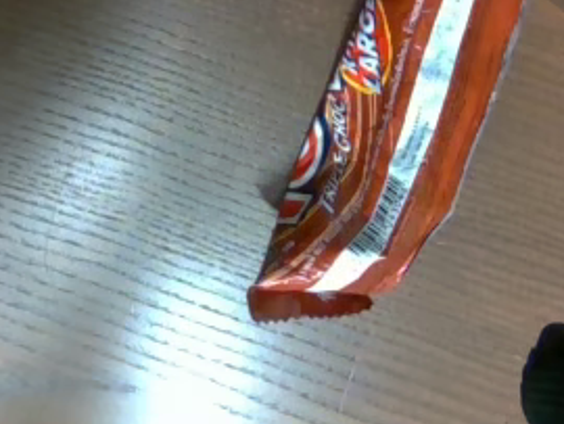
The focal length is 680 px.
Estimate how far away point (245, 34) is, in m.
0.226
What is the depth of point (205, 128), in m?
0.237
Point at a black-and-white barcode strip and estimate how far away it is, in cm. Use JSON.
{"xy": [431, 88], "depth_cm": 19.4}
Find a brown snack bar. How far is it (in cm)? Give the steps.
Location: (374, 180)
Endpoints: (349, 38), (491, 93)
Apparent size = sqrt((491 - 349)^2 + (93 - 38)^2) = 152 px
Actual size ≈ 4.5 cm
Distance = focal length * actual size / apparent size = 680 * 4.5 / 152 = 20.1 cm
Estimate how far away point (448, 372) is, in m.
0.262
